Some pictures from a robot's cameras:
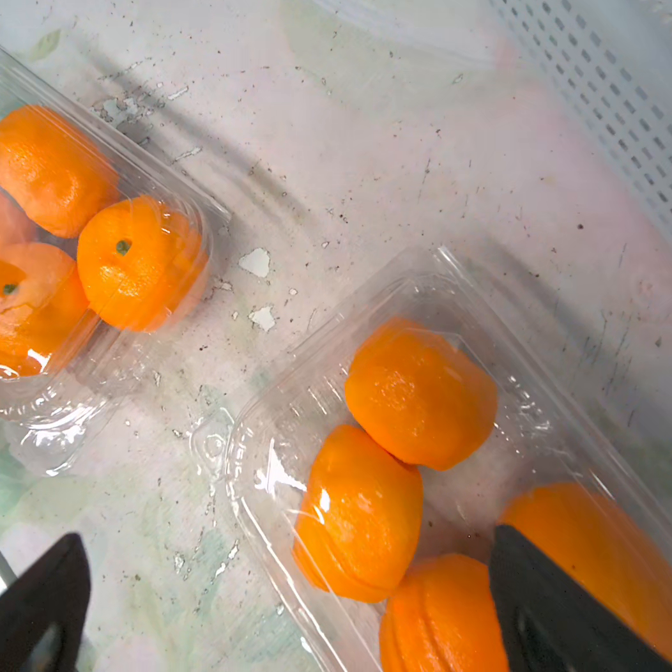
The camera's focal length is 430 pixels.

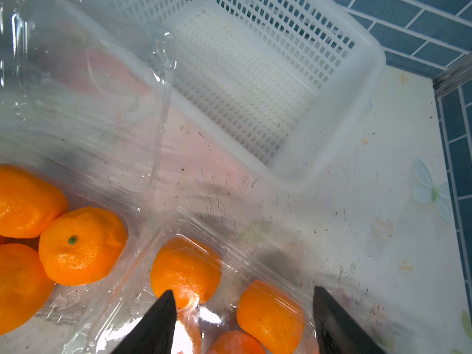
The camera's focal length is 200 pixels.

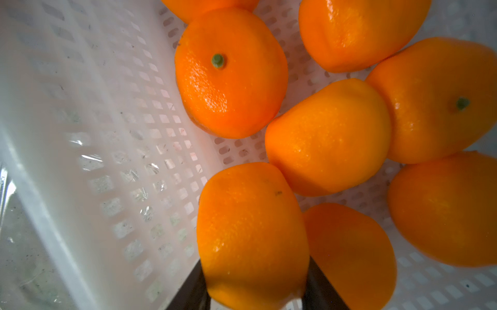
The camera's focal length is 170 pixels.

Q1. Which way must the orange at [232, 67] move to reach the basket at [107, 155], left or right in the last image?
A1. left

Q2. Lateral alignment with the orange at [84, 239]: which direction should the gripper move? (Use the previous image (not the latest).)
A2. left

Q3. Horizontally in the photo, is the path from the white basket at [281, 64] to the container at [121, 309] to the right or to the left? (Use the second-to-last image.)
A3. left

